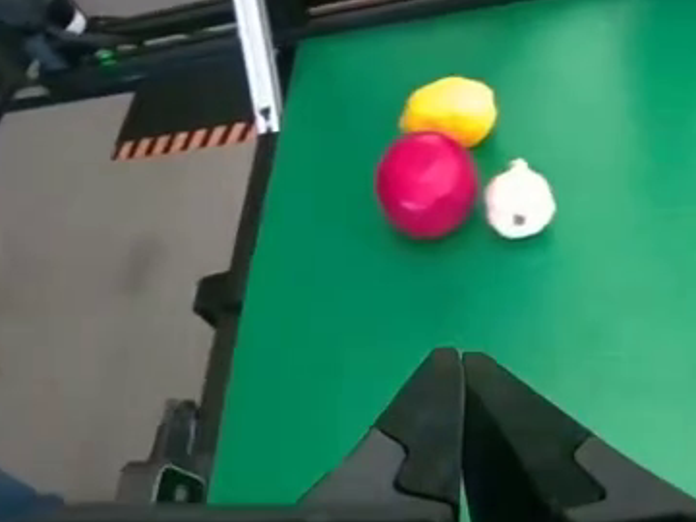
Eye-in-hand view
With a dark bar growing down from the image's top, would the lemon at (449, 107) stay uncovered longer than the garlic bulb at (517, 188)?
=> No
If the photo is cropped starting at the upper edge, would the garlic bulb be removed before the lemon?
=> No
